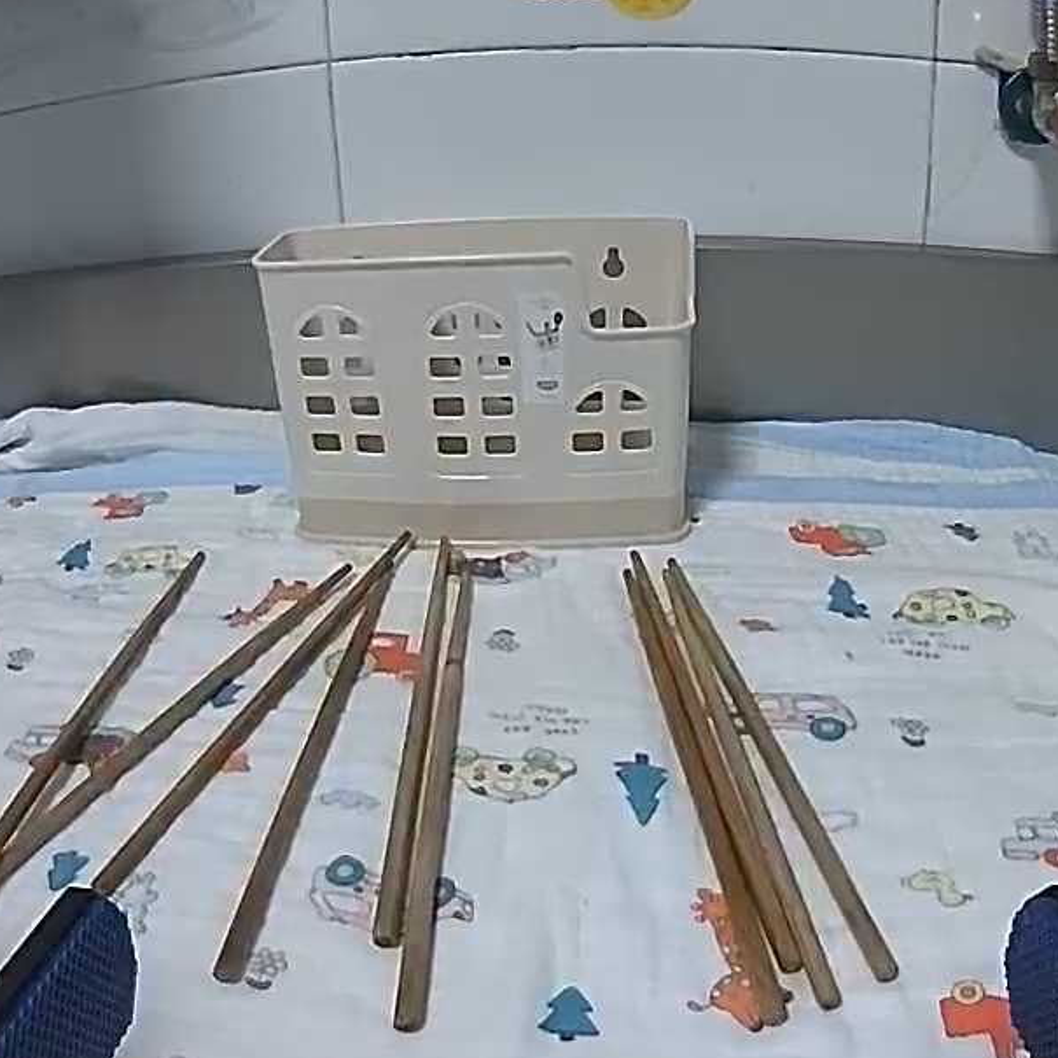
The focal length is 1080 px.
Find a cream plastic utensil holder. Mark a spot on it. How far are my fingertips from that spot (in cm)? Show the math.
Where the fingertips would meet: at (569, 892), depth ≈ 12.9 cm
Cream plastic utensil holder: at (480, 380), depth ≈ 47.1 cm
Ahead = object depth - fingertip depth = 47.1 - 12.9 = 34.2 cm
Right of the fingertips ≈ -3.7 cm
Down from the fingertips ≈ -13.2 cm
Distance = √(ahead² + right² + down²) = √(34.2² + (-3.7)² + (-13.2)²) = 36.8 cm
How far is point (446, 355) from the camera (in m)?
0.47
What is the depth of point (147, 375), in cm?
61.3
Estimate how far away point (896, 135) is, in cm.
53.8
